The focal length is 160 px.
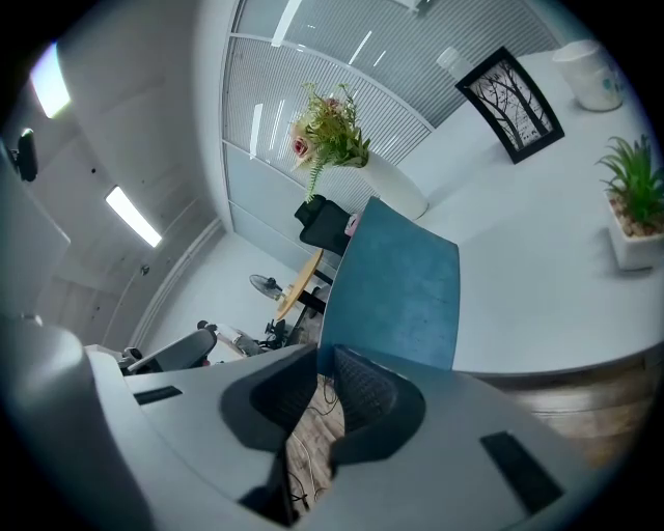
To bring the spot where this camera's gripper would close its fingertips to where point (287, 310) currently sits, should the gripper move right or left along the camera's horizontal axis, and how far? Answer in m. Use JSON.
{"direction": "left", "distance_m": 0.362}

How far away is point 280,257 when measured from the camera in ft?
10.280

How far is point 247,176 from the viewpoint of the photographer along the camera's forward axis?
163.8 cm

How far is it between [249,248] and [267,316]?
4.844ft

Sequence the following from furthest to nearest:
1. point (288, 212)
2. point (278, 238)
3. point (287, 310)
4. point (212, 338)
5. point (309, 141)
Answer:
point (278, 238) → point (288, 212) → point (287, 310) → point (309, 141) → point (212, 338)

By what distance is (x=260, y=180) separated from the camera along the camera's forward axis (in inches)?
64.06

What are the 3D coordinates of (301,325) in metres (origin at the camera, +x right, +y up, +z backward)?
(-0.564, -1.204, -3.074)

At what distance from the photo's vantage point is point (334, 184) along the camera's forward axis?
1333mm

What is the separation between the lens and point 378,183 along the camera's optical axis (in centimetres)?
31.1

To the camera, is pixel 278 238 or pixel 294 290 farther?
pixel 278 238

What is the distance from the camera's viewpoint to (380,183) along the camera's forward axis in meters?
0.309

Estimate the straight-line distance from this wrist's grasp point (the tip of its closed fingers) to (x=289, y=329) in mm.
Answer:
3228

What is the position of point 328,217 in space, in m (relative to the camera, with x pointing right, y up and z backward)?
(-0.006, 0.462, -1.429)

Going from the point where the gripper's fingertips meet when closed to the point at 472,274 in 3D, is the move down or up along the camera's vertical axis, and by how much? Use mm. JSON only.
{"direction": "up", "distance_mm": 43}

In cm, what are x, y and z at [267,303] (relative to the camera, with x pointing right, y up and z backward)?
(-122.3, -73.1, -294.4)

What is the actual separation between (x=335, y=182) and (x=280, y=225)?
1197 mm

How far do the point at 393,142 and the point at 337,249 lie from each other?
0.918 meters

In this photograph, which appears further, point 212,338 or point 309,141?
point 309,141

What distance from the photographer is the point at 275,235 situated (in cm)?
251.7

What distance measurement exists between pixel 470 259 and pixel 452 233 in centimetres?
7.0

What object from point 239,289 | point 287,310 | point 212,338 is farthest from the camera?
point 239,289

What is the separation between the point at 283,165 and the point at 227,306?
8.730ft

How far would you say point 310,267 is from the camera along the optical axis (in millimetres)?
1577

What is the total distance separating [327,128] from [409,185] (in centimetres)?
20.7

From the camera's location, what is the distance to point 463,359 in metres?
0.113

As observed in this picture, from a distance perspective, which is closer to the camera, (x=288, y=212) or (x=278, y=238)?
(x=288, y=212)

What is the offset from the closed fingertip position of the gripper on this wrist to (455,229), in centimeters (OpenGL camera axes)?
(21.7, 11.4, -10.8)
